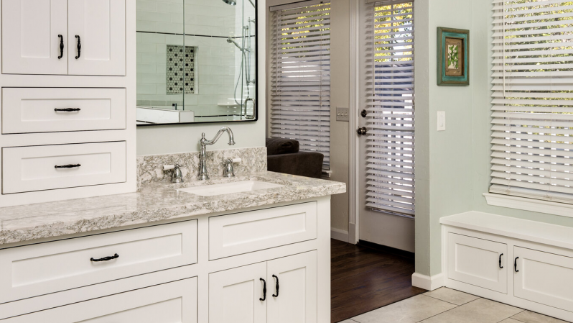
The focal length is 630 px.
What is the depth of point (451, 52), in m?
4.203
